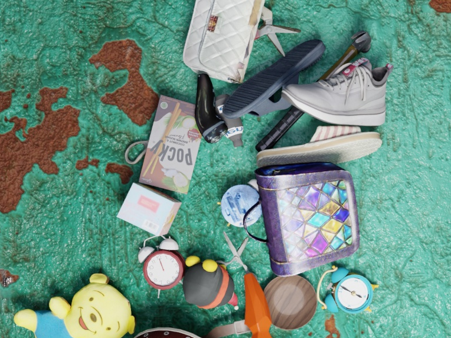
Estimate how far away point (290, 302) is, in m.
1.147
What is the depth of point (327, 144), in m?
1.099
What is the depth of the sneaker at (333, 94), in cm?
106.3
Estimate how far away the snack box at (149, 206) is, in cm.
111.5
